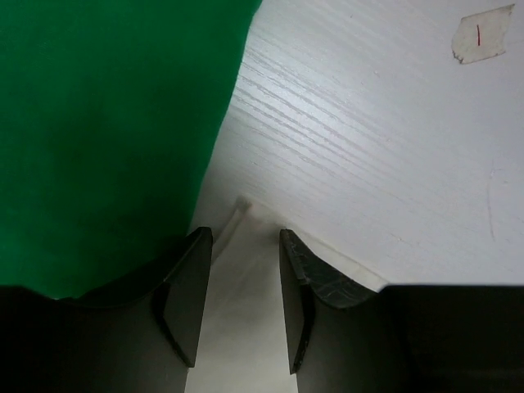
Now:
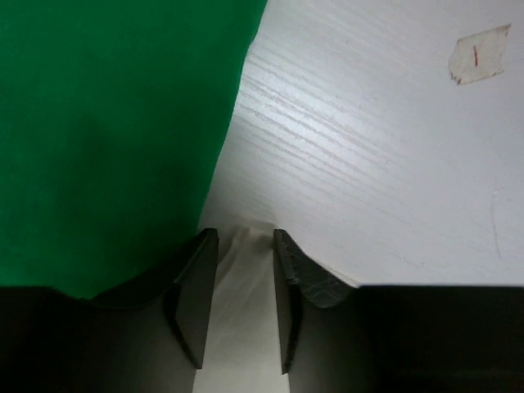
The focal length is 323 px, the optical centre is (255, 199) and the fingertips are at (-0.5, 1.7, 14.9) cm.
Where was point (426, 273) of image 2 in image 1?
[422, 252]
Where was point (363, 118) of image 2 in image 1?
[365, 95]
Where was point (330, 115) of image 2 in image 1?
[332, 90]
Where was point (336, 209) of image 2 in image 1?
[334, 186]
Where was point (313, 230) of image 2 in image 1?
[310, 206]
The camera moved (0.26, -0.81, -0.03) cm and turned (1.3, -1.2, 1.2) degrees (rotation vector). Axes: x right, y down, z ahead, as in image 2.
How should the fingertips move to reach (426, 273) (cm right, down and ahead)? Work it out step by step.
Same point in image 1: (422, 252)
Lens distortion: small
Corrected for the turn = (422, 252) rotated by (-1.3, 1.2, -1.2) degrees = (433, 257)
Parallax in y = 257 − 273 = -16 px
Pixels from centre = 257 − 199 = 58 px
Depth = (focal length × move down − pixels from centre × move ahead) / parallax = (323 × (-0.81) − 58 × (-0.03)) / (-16) = (-261.63 − (-1.74)) / (-16) = -259.89 / (-16) = 16.2 cm
Right of the camera = (x − centre x) × depth / focal length = (426 − 255) × 16.2 / 323 = 8.6 cm
Down from the camera = (y − centre y) × depth / focal length = (273 − 199) × 16.2 / 323 = 3.7 cm
Offset = (right, down, depth) − fingertips = (8.6, 3.7, 16.2) − (-0.5, 1.7, 14.9) = (9.1, 2.0, 1.3) cm
Between the fingers? no
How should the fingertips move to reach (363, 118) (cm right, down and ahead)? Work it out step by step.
Same point in image 1: (365, 95)
Lens distortion: small
Corrected for the turn = (365, 95) rotated by (-1.3, 1.2, -1.2) degrees = (370, 100)
Parallax in y = 100 − 118 = -18 px
Pixels from centre = 100 − 199 = -99 px
Depth = (focal length × move down − pixels from centre × move ahead) / parallax = (323 × (-0.81) − (-99) × (-0.03)) / (-18) = (-261.63 − 2.97) / (-18) = -264.6 / (-18) = 14.7 cm
Right of the camera = (x − centre x) × depth / focal length = (363 − 255) × 14.7 / 323 = 4.9 cm
Down from the camera = (y − centre y) × depth / focal length = (118 − 199) × 14.7 / 323 = -3.7 cm
Offset = (right, down, depth) − fingertips = (4.9, -3.7, 14.7) − (-0.5, 1.7, 14.9) = (5.4, -5.4, -0.2) cm
Between the fingers? no
